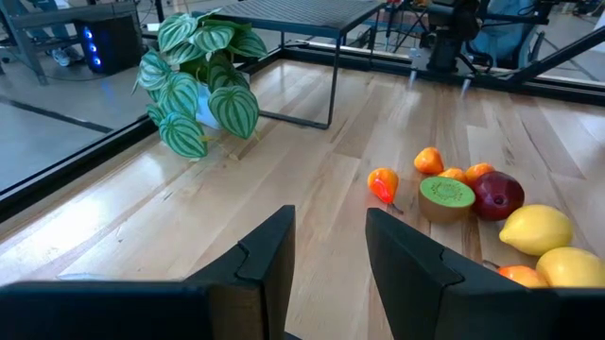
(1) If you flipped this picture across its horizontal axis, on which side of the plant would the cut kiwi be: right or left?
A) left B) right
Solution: B
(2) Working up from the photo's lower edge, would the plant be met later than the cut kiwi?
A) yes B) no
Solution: A
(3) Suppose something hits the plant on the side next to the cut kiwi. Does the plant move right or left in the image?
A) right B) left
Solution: B
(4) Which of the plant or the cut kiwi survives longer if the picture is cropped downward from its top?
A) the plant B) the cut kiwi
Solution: B
